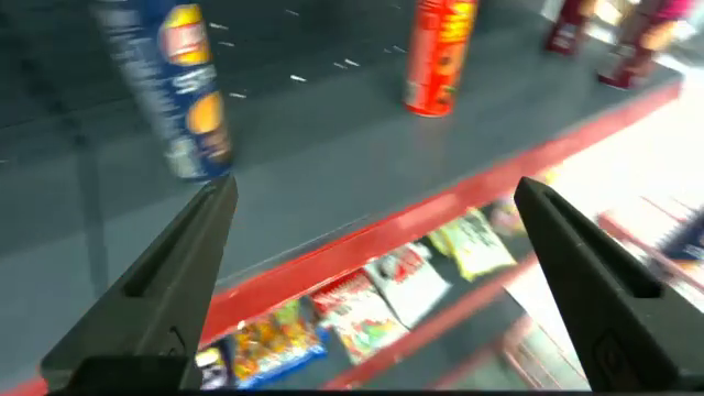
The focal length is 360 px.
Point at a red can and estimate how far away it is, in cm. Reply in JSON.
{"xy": [437, 55], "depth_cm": 44.2}
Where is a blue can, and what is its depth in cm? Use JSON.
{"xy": [176, 89], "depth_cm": 33.5}
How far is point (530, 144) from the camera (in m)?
0.448
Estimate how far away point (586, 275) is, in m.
0.087
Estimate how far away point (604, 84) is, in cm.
55.8
